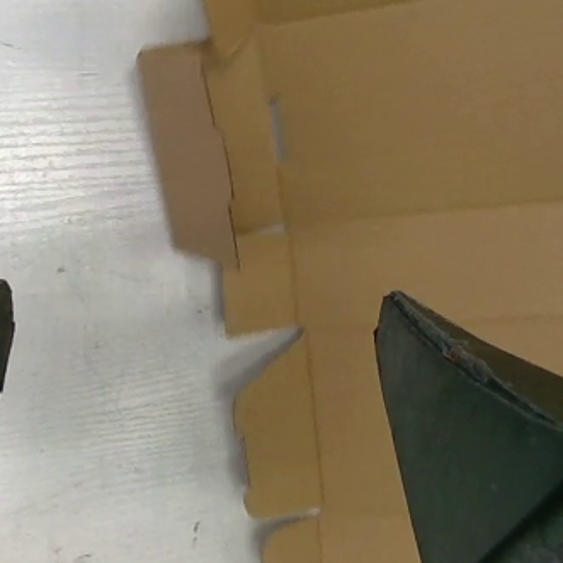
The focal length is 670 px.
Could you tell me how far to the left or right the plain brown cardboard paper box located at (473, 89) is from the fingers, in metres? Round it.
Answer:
0.12 m to the right.
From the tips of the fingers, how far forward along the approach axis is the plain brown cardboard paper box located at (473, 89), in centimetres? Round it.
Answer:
About 15 cm.
